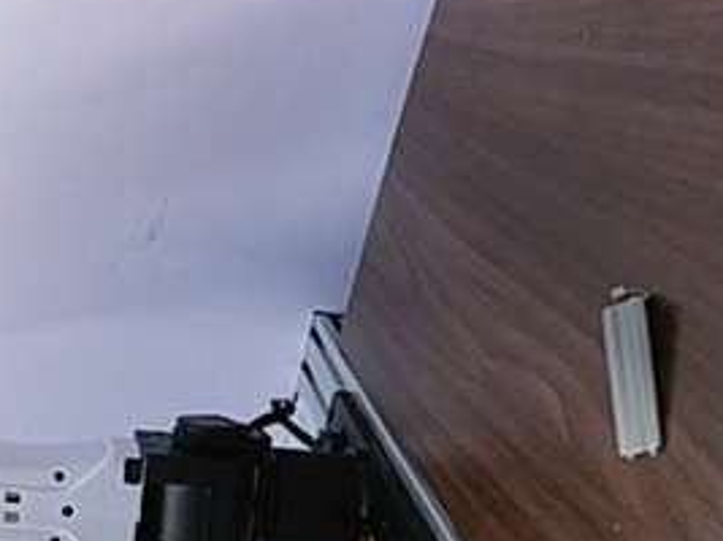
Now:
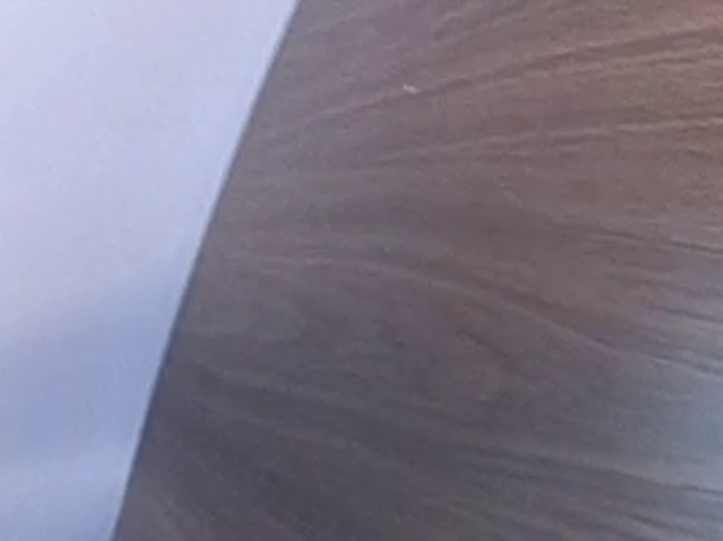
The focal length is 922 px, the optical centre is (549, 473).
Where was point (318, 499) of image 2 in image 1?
[672, 189]
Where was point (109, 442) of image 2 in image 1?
[357, 139]
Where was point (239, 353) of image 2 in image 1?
[536, 22]
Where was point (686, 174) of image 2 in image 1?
out of view
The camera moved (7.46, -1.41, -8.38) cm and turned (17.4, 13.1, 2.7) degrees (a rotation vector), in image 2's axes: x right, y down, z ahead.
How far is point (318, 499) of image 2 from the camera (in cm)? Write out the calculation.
In image 1: (672, 189)
Lens distortion: too large to triangulate
Depth by eye ~ 42.7 cm
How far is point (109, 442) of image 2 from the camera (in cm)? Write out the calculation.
In image 1: (357, 139)
Lens distortion: too large to triangulate
Depth by eye ~ 70.7 cm
